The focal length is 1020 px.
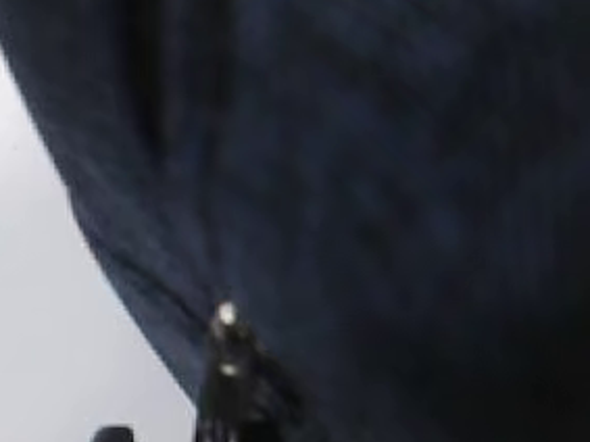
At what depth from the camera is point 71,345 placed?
239 mm

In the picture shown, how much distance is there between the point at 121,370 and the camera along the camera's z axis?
0.231m

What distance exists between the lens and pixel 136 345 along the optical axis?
234 mm

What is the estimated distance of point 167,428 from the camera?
219 mm

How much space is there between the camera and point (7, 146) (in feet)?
0.955

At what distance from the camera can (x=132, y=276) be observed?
0.126 metres

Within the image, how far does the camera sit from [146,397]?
22.5 cm

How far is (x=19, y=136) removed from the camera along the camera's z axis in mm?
293
